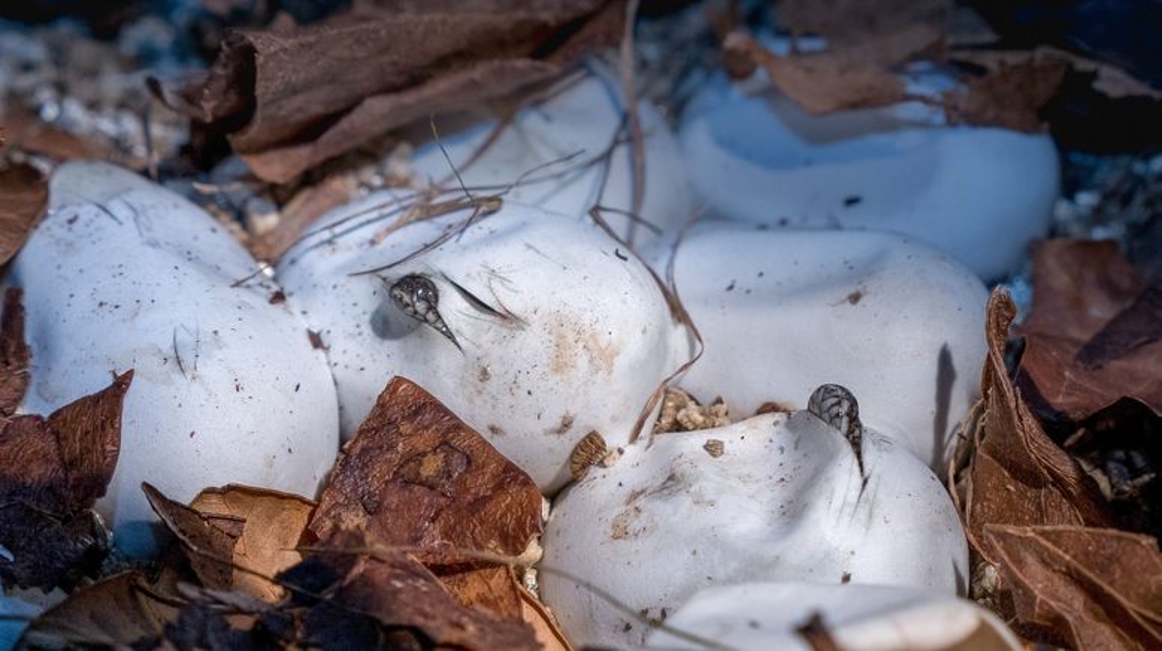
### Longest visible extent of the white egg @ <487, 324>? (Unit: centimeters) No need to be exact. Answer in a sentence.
I make the white egg @ <487, 324> about 3 cm.

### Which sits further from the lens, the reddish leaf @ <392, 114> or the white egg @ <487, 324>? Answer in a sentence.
The reddish leaf is farther.

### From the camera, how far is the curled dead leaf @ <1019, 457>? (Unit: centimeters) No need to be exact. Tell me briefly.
Approximately 11 cm.

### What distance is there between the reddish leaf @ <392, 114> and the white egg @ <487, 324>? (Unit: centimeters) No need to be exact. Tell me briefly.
3 cm or so.

